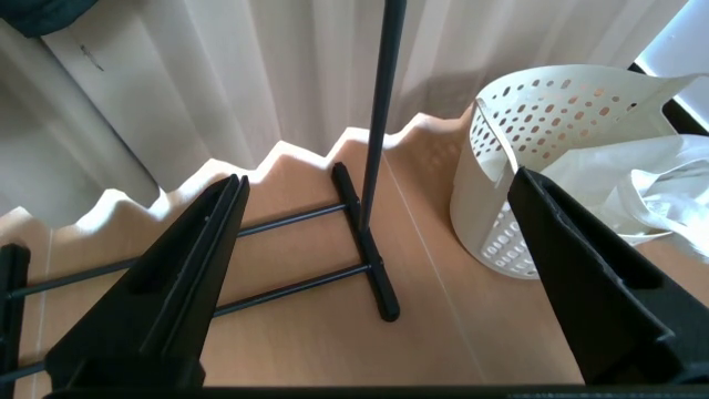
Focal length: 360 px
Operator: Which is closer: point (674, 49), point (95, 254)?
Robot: point (95, 254)
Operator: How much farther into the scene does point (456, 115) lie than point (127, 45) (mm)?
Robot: 480
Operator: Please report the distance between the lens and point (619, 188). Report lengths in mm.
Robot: 604
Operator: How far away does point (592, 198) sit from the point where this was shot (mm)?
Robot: 690
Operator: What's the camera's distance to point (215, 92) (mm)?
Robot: 679
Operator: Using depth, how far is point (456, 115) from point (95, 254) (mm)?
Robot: 985
